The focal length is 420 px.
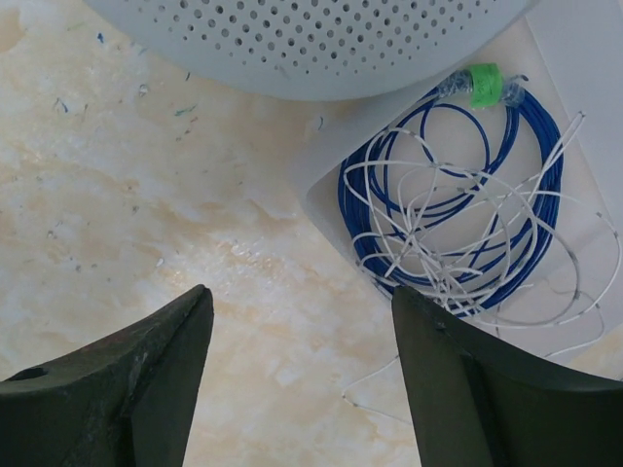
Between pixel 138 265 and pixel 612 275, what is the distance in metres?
0.302

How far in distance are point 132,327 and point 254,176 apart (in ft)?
0.400

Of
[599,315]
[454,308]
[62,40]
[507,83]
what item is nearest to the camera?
[62,40]

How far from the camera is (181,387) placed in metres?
0.112

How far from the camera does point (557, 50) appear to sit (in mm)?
220

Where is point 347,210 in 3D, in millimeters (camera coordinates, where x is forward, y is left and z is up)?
(219, -18, 12)

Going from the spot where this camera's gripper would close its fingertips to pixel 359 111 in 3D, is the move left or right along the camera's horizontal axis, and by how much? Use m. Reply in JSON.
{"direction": "right", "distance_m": 0.026}

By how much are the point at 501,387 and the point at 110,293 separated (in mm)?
204

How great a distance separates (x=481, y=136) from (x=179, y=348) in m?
0.189

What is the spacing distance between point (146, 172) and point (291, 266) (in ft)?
0.291

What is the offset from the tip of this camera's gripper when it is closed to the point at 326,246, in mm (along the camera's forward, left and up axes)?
(86, -11, 14)

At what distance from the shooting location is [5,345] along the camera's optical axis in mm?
217

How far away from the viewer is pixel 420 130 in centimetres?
21.5

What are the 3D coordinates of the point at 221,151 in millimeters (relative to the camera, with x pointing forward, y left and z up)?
(206, 44, 40)

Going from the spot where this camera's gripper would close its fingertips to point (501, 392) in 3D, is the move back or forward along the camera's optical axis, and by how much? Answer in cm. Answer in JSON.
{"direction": "back", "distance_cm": 8.3}

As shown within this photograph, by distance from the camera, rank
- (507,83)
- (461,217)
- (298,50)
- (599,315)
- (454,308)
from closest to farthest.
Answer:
(298,50) < (507,83) < (461,217) < (454,308) < (599,315)

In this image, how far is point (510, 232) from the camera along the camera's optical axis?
249mm

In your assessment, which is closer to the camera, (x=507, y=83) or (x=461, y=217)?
(x=507, y=83)

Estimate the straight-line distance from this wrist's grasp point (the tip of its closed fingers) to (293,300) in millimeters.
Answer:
95

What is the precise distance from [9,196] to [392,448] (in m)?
0.282

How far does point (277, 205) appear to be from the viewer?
0.220 meters

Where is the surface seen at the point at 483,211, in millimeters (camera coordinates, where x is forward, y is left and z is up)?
(240, -99, 13)

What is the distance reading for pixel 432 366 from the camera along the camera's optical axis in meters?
0.102

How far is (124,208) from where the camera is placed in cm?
20.6

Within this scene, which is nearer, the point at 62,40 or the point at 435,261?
the point at 62,40

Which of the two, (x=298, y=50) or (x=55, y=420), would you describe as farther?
(x=298, y=50)

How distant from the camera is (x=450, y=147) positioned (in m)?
0.222
